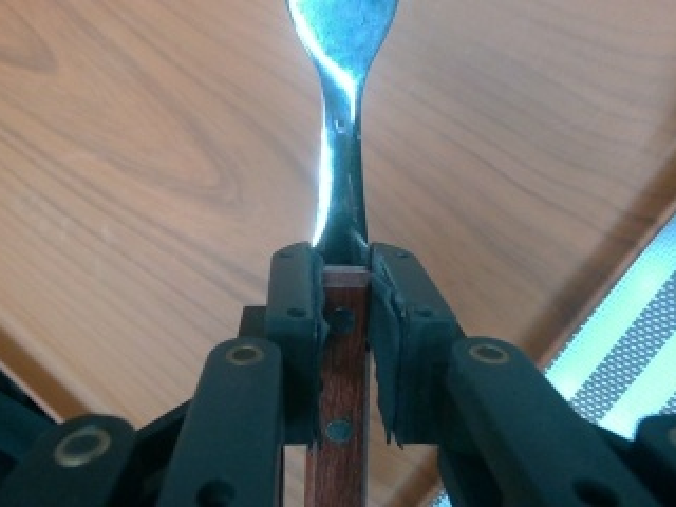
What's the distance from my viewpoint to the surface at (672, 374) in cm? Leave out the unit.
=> 15.9
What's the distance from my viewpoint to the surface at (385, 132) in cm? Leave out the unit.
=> 17.0
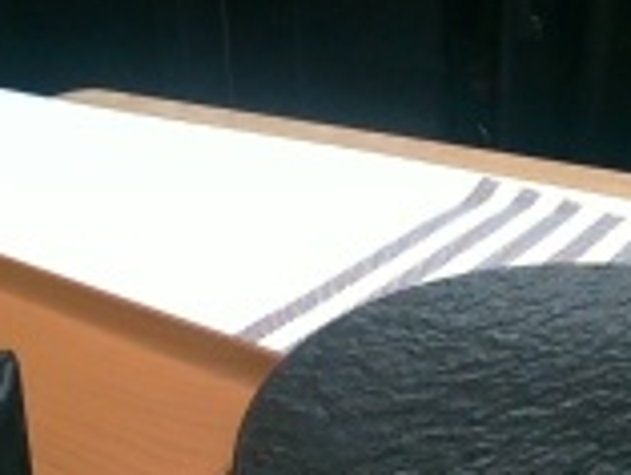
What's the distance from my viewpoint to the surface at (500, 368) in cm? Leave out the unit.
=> 27.2
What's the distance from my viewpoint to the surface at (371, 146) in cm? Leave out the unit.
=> 57.7
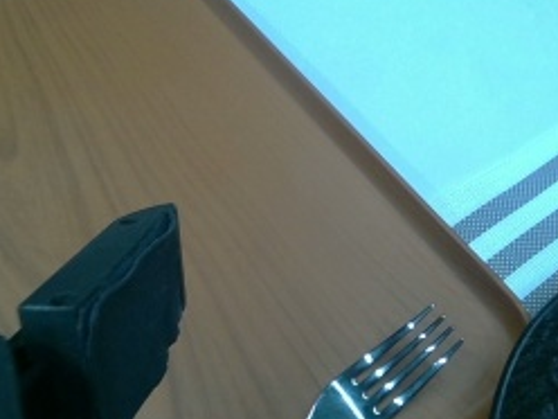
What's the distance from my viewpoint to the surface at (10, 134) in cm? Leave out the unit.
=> 26.4
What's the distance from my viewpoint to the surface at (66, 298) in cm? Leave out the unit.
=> 6.7
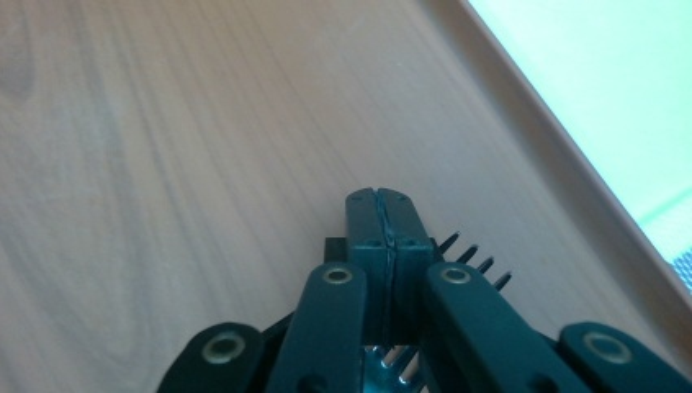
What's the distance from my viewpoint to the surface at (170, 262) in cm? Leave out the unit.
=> 10.9
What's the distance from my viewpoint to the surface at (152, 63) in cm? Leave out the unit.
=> 12.7
